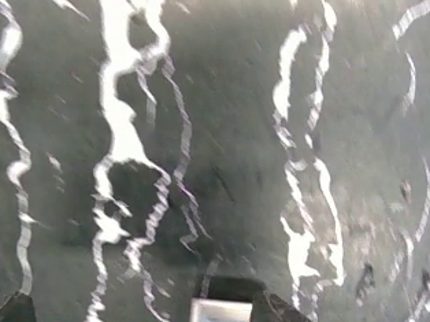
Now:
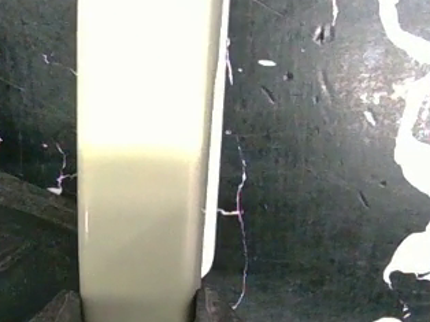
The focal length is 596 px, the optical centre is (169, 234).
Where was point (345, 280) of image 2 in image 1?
out of view
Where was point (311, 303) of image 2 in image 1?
out of view
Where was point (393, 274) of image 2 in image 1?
out of view
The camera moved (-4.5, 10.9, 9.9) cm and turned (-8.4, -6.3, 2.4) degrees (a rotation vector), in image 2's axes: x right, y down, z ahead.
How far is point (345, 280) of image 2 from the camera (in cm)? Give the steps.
Match in image 1: out of view, so can't triangulate
Depth ≈ 18.2 cm
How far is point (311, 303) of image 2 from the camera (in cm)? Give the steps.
Match in image 1: out of view, so can't triangulate
Depth ≈ 18.8 cm
